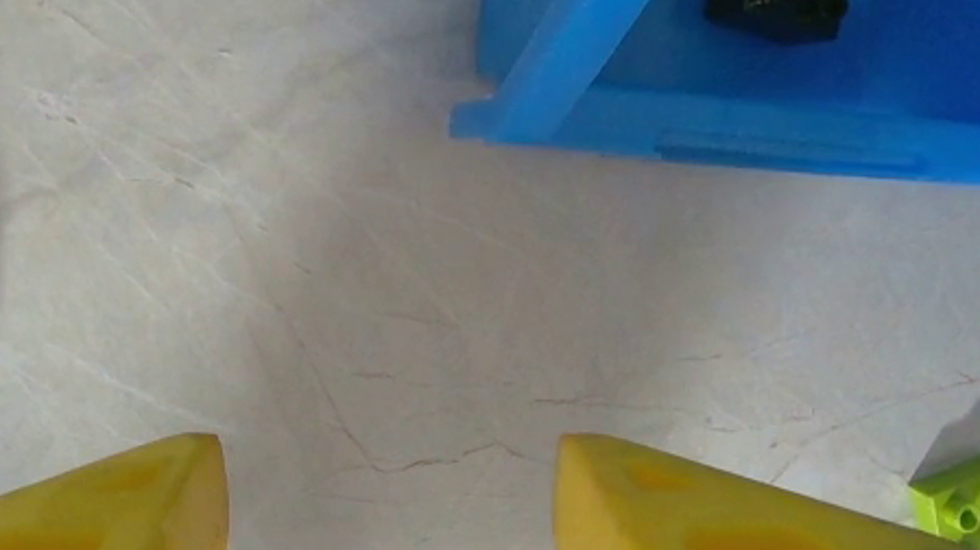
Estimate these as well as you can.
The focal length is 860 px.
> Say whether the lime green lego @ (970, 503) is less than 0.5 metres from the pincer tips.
Yep
